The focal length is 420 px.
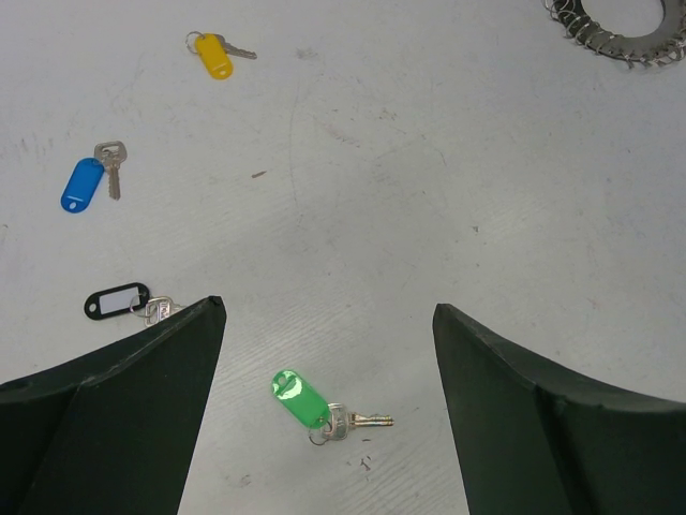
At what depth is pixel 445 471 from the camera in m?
0.295

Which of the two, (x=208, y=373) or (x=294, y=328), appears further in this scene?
(x=294, y=328)

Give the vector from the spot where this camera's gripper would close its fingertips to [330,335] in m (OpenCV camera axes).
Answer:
(-0.003, 0.038, 0.168)

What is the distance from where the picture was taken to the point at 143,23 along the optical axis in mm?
389

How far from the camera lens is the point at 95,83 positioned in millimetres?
369

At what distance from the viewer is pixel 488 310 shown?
0.328m

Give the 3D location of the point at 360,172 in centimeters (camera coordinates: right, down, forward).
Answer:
(1.7, -7.6, 35.7)

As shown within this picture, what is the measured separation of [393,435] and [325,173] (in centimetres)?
21.2

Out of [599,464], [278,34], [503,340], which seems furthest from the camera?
[278,34]

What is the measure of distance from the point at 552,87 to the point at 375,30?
175 mm

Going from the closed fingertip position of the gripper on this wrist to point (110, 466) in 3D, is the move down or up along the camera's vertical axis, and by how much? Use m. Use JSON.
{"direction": "down", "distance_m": 0.022}

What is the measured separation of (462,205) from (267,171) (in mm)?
166

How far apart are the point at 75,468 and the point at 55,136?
1.221ft

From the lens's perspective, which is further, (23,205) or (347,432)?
(23,205)

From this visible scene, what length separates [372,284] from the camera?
330 millimetres

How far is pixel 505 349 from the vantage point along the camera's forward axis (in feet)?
0.328

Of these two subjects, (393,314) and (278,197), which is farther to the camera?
(278,197)

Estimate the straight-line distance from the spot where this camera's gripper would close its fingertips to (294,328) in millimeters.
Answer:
174

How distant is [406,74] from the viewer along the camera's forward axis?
1.270ft

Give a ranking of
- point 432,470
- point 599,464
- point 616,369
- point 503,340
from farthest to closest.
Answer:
point 616,369, point 432,470, point 503,340, point 599,464

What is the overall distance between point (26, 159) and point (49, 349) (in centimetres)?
16.2

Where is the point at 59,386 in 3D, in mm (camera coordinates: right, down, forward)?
(-50, 22, 74)

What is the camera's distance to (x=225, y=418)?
0.298 m

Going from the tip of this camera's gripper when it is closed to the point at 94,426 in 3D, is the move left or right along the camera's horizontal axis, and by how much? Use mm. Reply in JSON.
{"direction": "left", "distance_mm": 39}

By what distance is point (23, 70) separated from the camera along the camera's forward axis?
369 mm

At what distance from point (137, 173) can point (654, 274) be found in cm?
43.4

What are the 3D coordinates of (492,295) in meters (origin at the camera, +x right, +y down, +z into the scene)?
(0.120, 0.026, 0.332)
